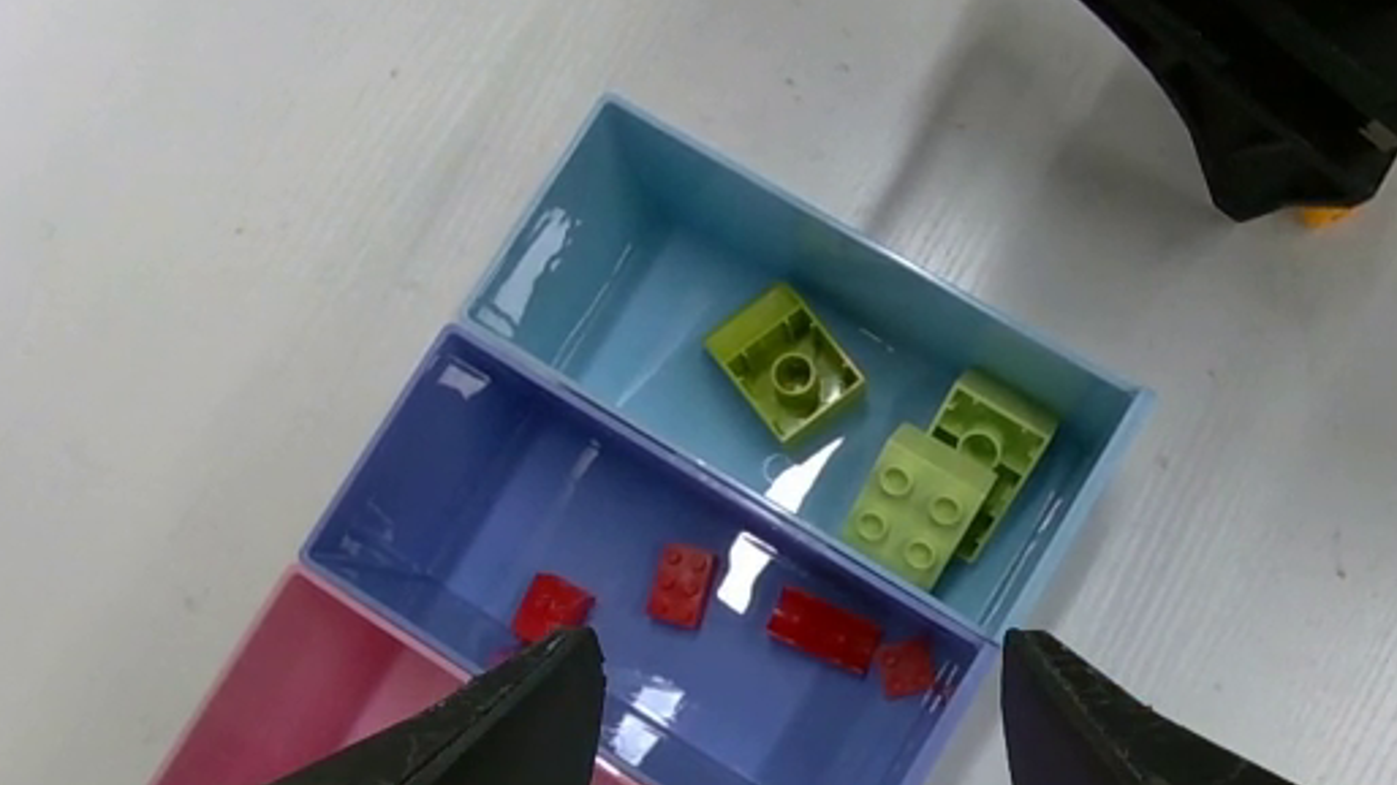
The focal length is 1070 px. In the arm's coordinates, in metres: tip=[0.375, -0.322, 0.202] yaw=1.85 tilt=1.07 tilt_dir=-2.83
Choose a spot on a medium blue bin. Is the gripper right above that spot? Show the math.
Medium blue bin: pixel (490, 482)
Going straight down, the gripper lands at: (862, 693)
Error right in the image: about -0.116 m
Error up in the image: about 0.068 m
Image right, in the arm's axes = (cos(yaw), sin(yaw)) = (cos(1.85), sin(1.85)) = (-0.276, 0.961)
Image up, in the arm's axes = (-sin(yaw), cos(yaw)) = (-0.961, -0.276)
Move = error right * image right + error up * image up = -0.116 * (-0.276, 0.961) + 0.068 * (-0.961, -0.276) = (-0.033, -0.130) m
Target = tip + move = (0.375, -0.322) + (-0.033, -0.130) = (0.342, -0.452) m
Distance to move = sqrt((-0.033)^2 + (-0.130)^2) = 0.134 m
Lined up (within 0.02 m)? 0.134 >= 0.02, so no
